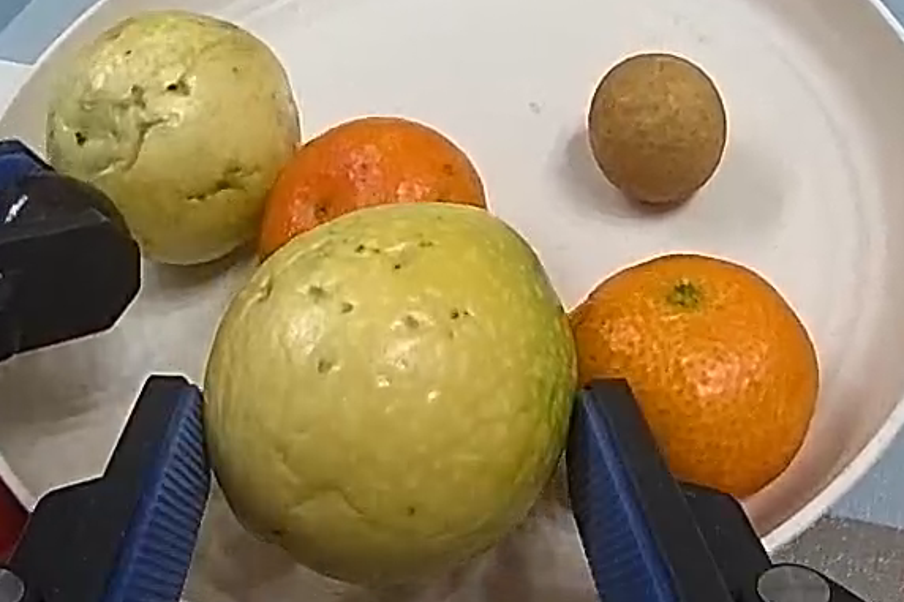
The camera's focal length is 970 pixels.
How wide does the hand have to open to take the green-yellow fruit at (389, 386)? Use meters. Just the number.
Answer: 0.045
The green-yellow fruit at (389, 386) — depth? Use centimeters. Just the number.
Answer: 10.6
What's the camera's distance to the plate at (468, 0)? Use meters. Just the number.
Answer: 0.240
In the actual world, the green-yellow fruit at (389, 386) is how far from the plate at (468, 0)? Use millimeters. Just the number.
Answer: 151
